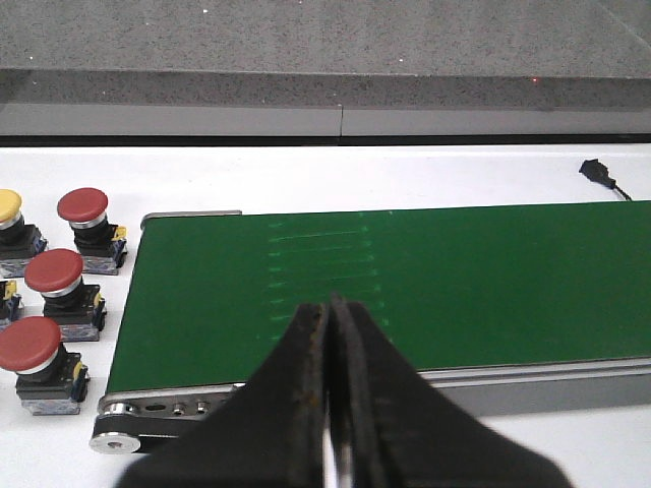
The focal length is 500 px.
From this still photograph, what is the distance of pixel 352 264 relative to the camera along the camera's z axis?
1.246 ft

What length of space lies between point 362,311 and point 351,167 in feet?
1.547

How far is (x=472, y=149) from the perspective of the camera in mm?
608

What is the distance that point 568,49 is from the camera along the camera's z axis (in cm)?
59.7

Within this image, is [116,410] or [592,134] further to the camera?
[592,134]

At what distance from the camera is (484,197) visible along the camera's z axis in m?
0.547

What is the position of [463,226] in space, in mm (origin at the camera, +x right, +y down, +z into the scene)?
(114, 4, 414)

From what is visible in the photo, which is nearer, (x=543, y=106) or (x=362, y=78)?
(x=362, y=78)

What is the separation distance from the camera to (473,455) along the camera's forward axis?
0.061m

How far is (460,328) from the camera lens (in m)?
0.344

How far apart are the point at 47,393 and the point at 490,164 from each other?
492mm

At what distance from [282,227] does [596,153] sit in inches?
16.96

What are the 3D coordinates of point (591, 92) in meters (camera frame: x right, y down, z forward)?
(0.299, -0.146, 0.567)

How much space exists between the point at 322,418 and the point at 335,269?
0.292 m

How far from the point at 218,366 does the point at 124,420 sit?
0.059 metres

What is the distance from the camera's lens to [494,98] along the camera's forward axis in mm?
566

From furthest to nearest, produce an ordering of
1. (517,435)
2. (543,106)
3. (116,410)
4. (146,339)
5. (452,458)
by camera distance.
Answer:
(543,106) → (517,435) → (146,339) → (116,410) → (452,458)

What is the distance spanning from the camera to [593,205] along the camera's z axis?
44.0 centimetres

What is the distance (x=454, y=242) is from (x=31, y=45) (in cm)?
48.5

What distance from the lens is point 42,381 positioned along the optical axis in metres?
0.330

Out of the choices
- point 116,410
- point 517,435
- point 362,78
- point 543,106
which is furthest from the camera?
point 543,106

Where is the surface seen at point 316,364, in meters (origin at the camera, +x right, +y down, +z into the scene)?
(-0.002, 0.025, 0.087)

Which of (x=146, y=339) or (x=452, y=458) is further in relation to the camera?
(x=146, y=339)
